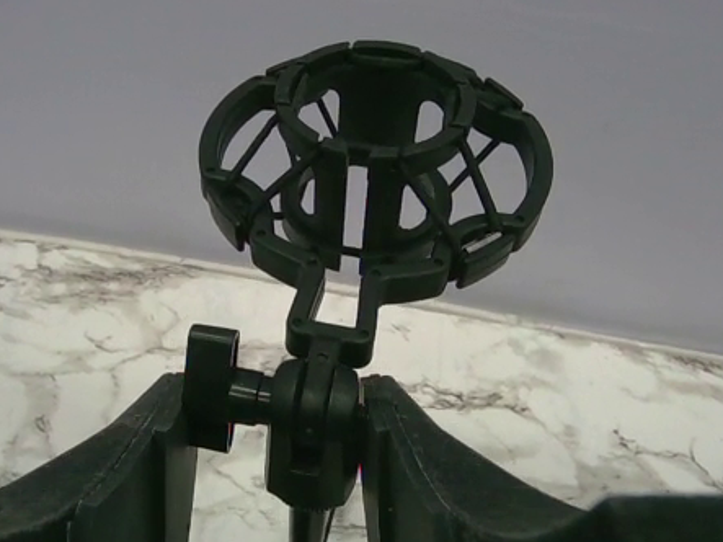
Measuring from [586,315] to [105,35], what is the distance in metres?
0.40

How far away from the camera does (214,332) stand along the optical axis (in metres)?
0.12

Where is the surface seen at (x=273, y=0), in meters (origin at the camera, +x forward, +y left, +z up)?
(0.361, 0.049, 0.150)

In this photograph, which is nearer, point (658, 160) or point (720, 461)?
point (658, 160)

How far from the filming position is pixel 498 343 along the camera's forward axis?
0.50 meters

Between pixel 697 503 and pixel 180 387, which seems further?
pixel 180 387

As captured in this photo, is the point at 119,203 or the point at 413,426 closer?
the point at 413,426

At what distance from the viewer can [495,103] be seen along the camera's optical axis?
7.06 inches

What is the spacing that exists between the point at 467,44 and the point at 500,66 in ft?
0.07

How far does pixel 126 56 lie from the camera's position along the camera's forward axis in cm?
39.4

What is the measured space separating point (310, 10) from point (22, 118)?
0.23 m

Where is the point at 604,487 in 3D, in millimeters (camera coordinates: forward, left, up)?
(434, -163, -145)

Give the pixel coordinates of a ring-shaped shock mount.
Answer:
[376, 155]

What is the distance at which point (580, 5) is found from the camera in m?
0.35

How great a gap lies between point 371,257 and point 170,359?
0.33 metres

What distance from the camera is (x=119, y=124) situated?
0.43 m

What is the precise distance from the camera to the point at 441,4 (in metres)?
0.35

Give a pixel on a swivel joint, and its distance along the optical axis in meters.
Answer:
[317, 418], 0.123 meters

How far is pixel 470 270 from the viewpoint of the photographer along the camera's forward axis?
16.0 cm
